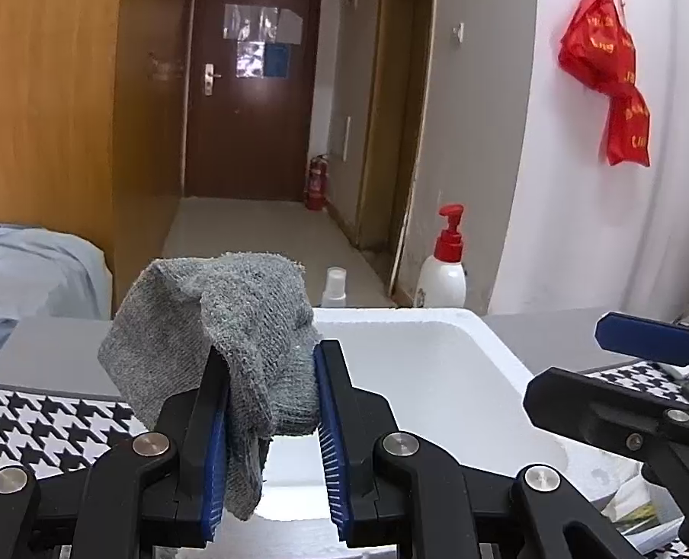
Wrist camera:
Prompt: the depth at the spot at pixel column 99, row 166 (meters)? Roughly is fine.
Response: The depth is 1.22 m.

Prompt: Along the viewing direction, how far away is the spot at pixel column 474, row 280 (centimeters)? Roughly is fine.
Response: Looks like 173 cm.

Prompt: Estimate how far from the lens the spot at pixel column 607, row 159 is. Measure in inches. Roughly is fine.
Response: Estimated at 58 in.

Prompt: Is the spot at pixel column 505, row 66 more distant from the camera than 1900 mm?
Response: Nope.

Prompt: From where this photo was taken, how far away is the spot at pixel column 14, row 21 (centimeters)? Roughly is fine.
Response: I'd estimate 96 cm.

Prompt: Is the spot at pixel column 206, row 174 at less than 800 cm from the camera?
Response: Yep.

